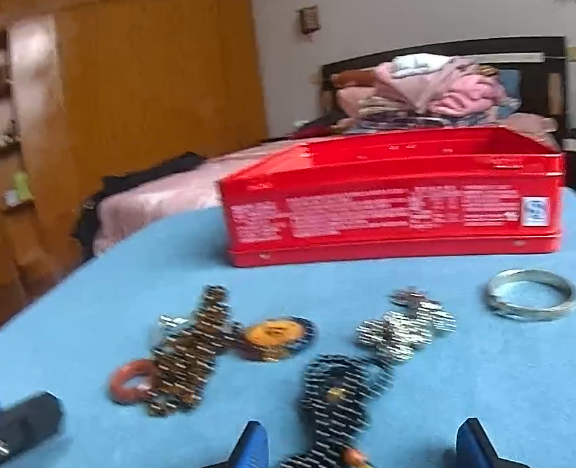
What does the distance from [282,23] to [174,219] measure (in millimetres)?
3456

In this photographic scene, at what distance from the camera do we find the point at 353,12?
110.65 inches

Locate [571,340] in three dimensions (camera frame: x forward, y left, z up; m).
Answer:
(0.138, -0.122, -0.041)

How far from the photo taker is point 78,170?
2852mm

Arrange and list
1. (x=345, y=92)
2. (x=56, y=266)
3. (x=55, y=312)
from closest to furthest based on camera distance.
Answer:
(x=55, y=312) < (x=345, y=92) < (x=56, y=266)

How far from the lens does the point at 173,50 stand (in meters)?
3.220

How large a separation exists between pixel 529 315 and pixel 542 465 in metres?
0.088

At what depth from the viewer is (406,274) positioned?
23.6 cm

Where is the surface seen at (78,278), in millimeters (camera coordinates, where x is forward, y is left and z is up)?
(404, 234, -36)

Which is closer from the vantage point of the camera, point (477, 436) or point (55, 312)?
point (477, 436)

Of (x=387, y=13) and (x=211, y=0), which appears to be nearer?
(x=387, y=13)

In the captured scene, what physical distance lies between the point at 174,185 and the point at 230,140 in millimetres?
2451

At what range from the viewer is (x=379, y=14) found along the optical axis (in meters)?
2.640

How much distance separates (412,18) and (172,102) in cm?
201.7

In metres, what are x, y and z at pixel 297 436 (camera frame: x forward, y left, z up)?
(0.127, -0.002, -0.069)

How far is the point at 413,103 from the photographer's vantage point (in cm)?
135.9

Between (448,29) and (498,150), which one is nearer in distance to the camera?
(498,150)

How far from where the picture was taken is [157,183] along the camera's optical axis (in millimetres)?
1678

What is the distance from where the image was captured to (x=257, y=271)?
29.1 centimetres

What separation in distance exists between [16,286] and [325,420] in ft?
11.281

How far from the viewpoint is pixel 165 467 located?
0.124 metres

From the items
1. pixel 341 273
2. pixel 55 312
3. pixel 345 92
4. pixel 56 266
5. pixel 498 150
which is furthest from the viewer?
pixel 56 266

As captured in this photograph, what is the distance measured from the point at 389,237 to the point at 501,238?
74mm
